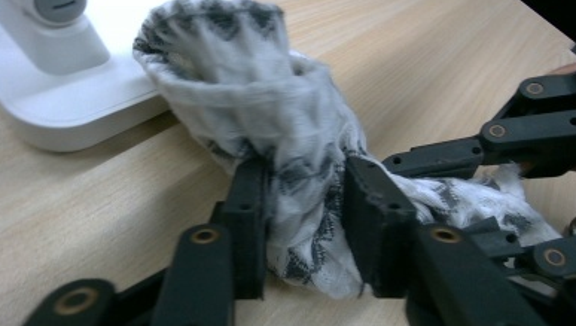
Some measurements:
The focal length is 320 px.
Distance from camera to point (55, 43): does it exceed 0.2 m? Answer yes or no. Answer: no
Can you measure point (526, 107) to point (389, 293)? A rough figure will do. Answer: 0.10 m
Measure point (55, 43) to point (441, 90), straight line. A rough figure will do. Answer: 0.21 m
